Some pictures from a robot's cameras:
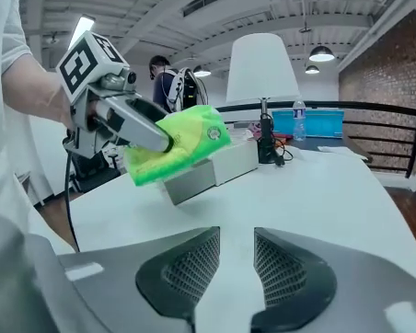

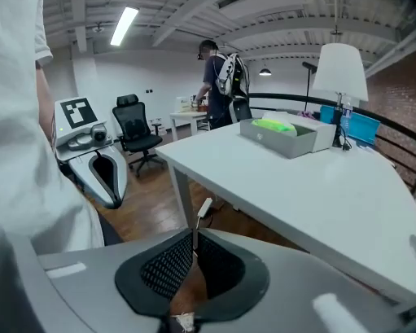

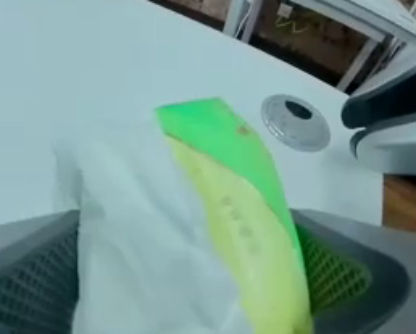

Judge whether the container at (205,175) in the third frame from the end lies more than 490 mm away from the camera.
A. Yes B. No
B
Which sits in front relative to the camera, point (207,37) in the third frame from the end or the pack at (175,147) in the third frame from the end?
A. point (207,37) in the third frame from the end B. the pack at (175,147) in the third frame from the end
B
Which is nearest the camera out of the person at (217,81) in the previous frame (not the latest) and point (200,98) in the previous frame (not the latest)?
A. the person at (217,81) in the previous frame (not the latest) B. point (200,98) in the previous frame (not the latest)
A
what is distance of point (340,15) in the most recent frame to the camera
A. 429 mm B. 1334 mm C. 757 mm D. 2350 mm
C
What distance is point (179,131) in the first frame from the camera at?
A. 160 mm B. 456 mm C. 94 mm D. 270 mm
A
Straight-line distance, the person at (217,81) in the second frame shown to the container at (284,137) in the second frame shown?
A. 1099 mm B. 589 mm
A
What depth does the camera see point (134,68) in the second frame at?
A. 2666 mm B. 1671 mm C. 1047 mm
A
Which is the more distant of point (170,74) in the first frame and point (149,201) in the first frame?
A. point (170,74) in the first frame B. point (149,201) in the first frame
A
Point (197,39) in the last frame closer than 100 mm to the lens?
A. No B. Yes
A
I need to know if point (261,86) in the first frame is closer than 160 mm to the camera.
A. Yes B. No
B
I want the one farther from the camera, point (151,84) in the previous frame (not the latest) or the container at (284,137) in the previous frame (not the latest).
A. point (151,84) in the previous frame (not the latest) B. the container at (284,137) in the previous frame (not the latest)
A
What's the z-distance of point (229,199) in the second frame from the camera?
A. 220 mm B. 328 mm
A
